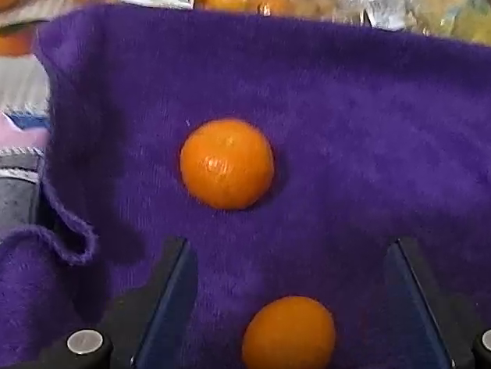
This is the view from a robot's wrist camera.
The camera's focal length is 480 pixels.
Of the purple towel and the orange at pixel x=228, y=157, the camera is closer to the orange.
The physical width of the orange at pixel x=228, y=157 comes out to 4.1 centimetres.
